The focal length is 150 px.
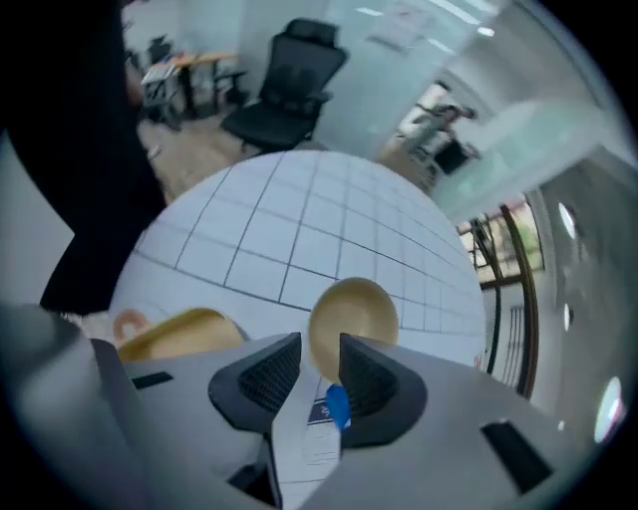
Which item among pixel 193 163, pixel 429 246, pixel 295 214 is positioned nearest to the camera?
pixel 295 214

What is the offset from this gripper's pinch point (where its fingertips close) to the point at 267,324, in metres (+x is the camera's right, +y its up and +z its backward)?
(-0.055, -0.023, -0.058)

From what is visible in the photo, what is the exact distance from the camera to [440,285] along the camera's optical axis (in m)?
0.297

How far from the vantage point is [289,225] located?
212 mm

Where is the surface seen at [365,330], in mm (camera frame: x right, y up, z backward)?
(59, -92, -182)

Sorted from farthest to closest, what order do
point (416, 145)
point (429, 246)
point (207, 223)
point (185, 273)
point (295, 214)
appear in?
point (416, 145), point (429, 246), point (295, 214), point (207, 223), point (185, 273)

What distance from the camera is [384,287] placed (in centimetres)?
23.6

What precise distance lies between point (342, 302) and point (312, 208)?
15.2 cm

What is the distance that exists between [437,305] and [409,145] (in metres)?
3.657

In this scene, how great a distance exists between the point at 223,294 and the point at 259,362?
12.7 cm

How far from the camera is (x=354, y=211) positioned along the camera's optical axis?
26.6cm

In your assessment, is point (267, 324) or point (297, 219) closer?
point (267, 324)

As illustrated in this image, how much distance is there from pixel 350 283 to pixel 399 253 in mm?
168

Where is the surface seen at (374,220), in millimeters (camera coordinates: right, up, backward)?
(106, 77, -279)

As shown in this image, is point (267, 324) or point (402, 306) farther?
point (402, 306)

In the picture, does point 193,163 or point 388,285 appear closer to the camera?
point 388,285

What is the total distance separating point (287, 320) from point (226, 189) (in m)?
0.208

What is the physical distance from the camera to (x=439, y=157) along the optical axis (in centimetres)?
165.3

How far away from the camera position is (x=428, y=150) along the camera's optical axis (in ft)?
7.594

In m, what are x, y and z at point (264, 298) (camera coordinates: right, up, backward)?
(-0.067, -0.046, -0.171)

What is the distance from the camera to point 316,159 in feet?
0.919

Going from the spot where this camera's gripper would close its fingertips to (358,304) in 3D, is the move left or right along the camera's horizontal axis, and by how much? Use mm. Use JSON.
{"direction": "right", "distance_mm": 55}

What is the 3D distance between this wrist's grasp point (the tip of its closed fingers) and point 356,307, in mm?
93

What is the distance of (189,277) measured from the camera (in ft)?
0.478

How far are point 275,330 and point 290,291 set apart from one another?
5.1 cm

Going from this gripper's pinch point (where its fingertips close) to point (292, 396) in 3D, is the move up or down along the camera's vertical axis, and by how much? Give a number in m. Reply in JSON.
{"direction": "down", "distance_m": 0.117}

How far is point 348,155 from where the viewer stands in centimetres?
32.7
